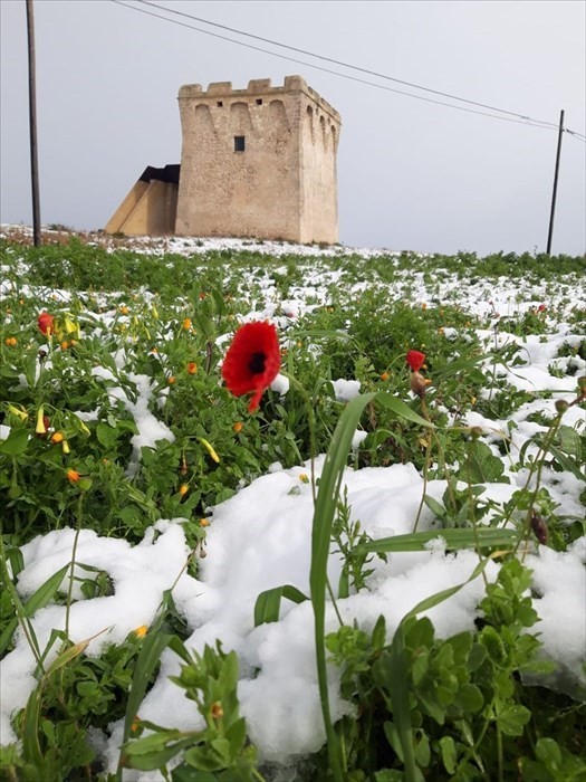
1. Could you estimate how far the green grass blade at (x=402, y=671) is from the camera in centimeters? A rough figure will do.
The camera is 46 centimeters from the green grass blade at (x=402, y=671).
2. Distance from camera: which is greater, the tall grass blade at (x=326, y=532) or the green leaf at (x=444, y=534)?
I'd go with the green leaf.
